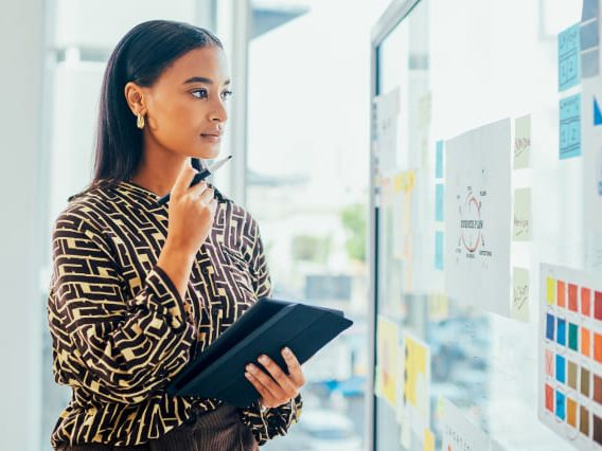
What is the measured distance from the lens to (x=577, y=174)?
73cm

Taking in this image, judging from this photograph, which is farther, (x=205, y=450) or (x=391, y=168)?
(x=391, y=168)

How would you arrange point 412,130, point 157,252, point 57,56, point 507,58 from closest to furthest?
point 507,58 < point 157,252 < point 412,130 < point 57,56

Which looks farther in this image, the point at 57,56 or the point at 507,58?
the point at 57,56

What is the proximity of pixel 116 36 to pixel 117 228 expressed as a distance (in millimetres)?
1330

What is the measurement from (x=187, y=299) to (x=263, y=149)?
1.26 metres

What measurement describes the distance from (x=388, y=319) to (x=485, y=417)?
1.92 ft

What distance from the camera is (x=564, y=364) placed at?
0.76 metres

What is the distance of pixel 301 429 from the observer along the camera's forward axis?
2534 mm

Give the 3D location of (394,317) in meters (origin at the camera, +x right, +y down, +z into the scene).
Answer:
(0.21, 0.21, 1.58)

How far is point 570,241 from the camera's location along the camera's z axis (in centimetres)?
75

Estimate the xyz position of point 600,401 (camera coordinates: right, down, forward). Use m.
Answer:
(0.30, 0.18, 0.69)

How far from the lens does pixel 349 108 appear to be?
2.34 meters

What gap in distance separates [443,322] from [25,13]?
1569 mm

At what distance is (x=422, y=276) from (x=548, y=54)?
2.13ft

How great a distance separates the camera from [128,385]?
3.29ft

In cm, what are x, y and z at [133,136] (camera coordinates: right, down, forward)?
(-30, -16, 123)

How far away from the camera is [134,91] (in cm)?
119

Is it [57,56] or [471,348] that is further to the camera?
[57,56]

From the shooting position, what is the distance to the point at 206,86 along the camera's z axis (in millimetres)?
1178

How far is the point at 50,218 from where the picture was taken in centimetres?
219

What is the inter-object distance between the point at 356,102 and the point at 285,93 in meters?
0.24

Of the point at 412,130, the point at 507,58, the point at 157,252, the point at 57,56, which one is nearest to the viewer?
the point at 507,58
